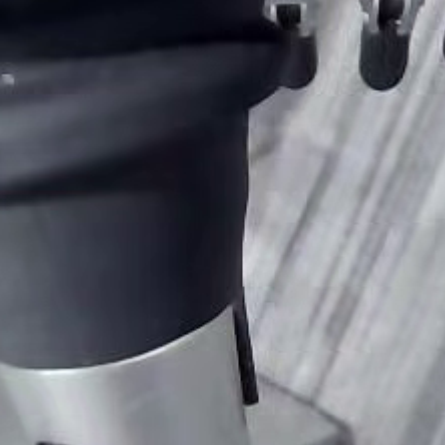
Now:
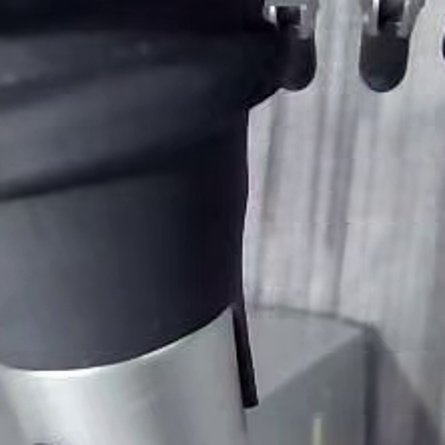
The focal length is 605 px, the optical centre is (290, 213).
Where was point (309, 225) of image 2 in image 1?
[316, 311]
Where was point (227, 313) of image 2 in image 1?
on the gripper
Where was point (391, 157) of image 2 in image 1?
[413, 273]
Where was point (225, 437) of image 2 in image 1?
on the gripper
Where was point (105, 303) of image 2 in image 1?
on the gripper
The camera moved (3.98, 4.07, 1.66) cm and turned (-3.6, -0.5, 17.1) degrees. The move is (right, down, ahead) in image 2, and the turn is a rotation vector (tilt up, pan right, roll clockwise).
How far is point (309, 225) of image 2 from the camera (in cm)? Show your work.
Same point in image 1: (316, 311)
Lens distortion: small
Corrected for the turn = (316, 311) rotated by (3.6, 0.5, -17.1) degrees = (343, 260)
Shift in y = 260 - 225 = 35 px
Pixels from centre = 260 - 213 = 47 px
Depth = (focal length · move down - pixels from centre · move ahead) / shift = (605 · 4.07 - 47 · 1.66) / 35 = (2462.35 - 78.02) / 35 = 2384.33 / 35 = 68.1 cm
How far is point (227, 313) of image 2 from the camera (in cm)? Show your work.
Same point in image 1: it moves with the camera, so can't triangulate
Depth ≈ 7.6 cm
